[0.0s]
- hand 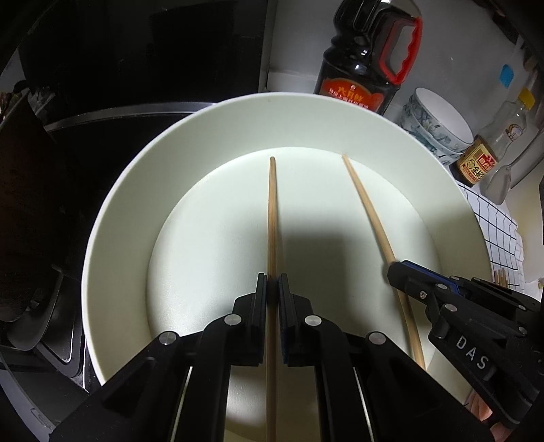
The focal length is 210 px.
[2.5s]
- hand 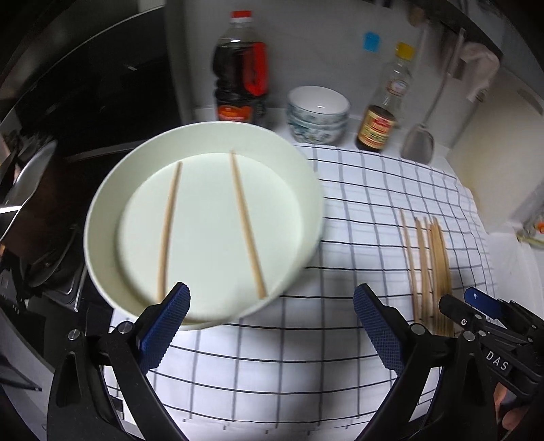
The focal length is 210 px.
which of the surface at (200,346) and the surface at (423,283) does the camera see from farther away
surface at (423,283)
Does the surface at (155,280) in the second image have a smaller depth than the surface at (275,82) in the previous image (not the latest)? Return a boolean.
true
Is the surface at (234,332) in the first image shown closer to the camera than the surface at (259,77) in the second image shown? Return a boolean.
true
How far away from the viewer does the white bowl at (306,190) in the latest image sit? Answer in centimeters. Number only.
25.4
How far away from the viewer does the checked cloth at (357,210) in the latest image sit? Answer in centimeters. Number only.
31.4
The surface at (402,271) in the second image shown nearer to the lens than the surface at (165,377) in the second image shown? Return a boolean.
false
